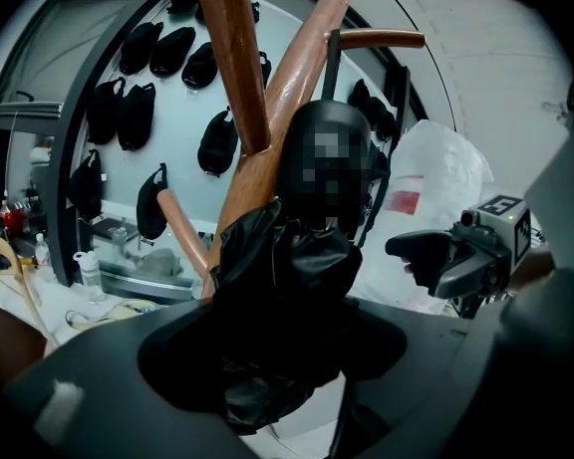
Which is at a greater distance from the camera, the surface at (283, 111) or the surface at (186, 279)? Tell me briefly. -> The surface at (186, 279) is further.
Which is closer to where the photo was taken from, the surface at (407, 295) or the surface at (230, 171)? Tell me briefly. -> The surface at (407, 295) sits closer.
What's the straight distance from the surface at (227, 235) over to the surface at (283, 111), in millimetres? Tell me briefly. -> Roughly 85 millimeters in a straight line.
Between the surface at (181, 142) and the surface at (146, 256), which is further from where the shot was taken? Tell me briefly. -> Probably the surface at (146, 256).
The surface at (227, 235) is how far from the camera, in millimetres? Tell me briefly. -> That's 94 millimeters.
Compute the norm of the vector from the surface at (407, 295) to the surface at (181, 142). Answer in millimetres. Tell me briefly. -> My estimate is 846 millimeters.
